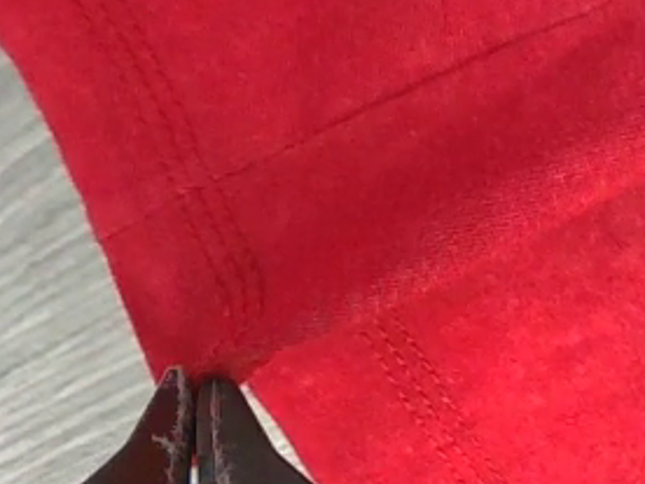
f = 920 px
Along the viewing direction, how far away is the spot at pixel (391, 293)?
The depth is 17.6cm.

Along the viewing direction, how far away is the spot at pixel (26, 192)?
The depth is 17.9cm.

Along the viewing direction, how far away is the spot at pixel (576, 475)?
The depth is 18.4cm.

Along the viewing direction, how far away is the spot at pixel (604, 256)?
The depth is 16.9cm.

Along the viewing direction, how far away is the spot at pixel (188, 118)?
The depth is 17.3cm.

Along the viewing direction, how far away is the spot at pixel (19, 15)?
The depth is 16.9cm.

